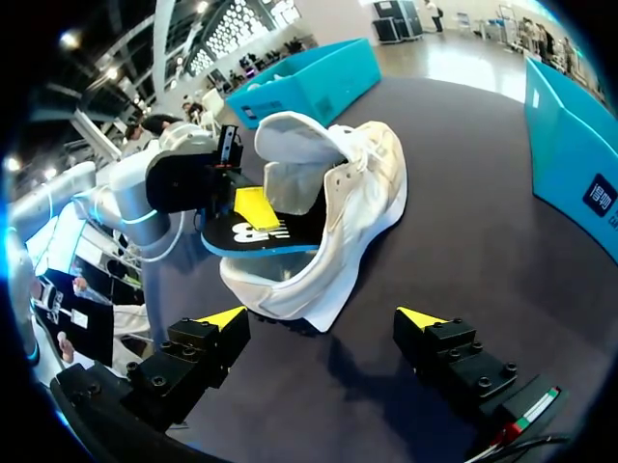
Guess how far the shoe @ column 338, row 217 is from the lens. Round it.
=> Around 16 centimeters.
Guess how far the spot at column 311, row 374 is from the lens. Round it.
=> Around 19 centimeters.
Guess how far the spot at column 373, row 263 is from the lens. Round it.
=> Around 22 centimeters.
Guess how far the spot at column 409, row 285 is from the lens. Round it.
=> Around 19 centimeters.
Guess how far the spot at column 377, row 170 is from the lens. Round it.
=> Around 20 centimeters.
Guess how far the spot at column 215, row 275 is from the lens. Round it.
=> Around 32 centimeters.
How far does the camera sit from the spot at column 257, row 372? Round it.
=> Around 21 centimeters.
